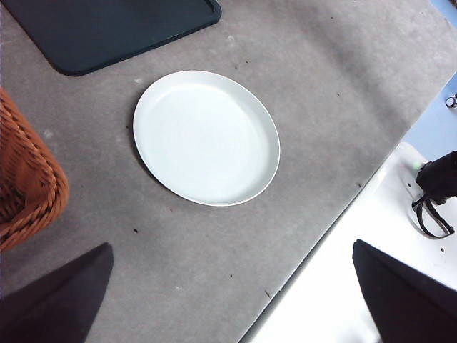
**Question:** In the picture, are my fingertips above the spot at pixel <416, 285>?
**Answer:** Yes

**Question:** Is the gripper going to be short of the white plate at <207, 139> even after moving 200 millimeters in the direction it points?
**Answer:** Yes

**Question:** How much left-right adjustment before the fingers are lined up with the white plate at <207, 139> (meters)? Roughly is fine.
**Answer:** Left by 0.03 meters

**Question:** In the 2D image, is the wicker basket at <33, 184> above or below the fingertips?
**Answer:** Above

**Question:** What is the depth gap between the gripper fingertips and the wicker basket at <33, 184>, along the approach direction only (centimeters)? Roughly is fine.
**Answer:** Approximately 15 centimeters

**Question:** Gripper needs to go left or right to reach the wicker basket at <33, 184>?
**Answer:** Left

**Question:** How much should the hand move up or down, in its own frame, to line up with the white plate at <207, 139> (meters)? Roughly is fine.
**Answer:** Down by 0.03 meters

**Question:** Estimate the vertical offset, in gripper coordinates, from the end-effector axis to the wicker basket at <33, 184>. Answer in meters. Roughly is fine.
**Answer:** Down by 0.04 meters

